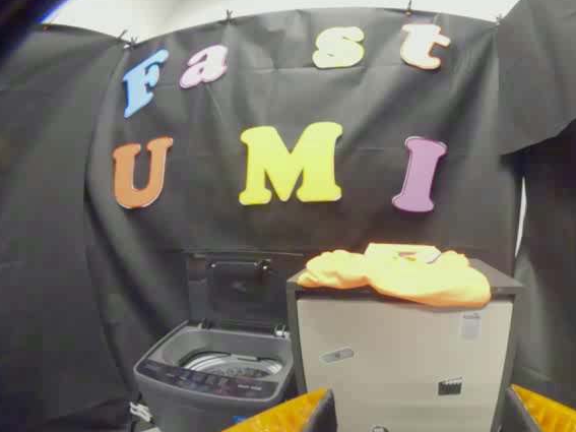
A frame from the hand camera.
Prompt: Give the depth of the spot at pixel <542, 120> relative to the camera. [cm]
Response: about 61.8cm

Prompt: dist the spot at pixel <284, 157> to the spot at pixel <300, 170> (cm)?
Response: about 8.1cm

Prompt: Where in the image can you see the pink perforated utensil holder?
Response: pink perforated utensil holder not visible

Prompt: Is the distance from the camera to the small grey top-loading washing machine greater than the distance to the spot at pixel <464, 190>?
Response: nope

